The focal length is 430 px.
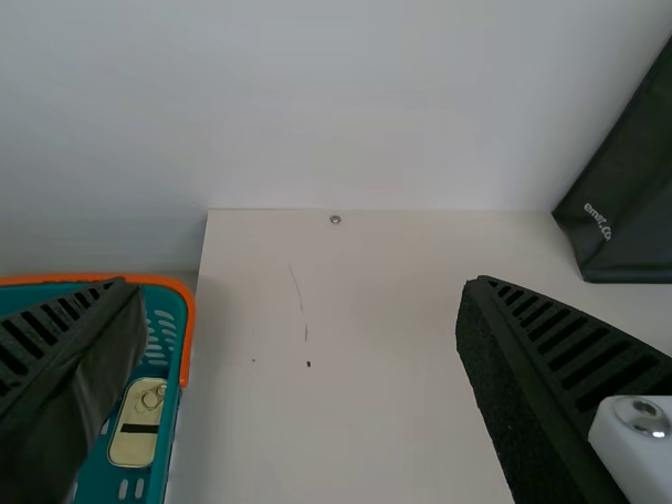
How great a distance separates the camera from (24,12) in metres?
0.373

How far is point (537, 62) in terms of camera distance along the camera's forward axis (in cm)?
44.7

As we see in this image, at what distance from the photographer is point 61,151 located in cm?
48.5

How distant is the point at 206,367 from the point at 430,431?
0.236 meters

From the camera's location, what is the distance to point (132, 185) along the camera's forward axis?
532mm

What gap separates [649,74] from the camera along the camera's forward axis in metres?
0.453

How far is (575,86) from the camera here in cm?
47.2

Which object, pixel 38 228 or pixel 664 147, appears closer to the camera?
pixel 664 147

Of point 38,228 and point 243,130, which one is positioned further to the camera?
point 38,228

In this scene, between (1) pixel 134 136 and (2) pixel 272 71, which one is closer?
(2) pixel 272 71

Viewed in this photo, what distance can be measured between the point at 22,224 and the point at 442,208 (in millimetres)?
572

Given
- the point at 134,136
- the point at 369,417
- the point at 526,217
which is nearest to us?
the point at 369,417

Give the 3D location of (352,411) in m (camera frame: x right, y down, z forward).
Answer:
(0.016, 0.159, 0.429)

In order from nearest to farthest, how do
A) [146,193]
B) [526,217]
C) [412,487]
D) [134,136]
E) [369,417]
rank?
[412,487] → [369,417] → [134,136] → [146,193] → [526,217]

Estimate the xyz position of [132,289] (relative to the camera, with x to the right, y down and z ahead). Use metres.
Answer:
(-0.050, 0.009, 0.105)

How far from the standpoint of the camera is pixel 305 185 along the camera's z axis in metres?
0.557

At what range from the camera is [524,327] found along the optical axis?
93 millimetres

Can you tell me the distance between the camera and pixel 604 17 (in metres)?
0.414

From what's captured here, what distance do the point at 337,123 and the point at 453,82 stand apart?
0.433 feet

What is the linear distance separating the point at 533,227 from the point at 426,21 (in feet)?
1.097

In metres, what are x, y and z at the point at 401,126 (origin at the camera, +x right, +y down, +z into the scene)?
(0.076, -0.145, 0.498)

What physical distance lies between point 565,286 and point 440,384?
0.225m

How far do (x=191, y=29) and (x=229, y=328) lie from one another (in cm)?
30.2
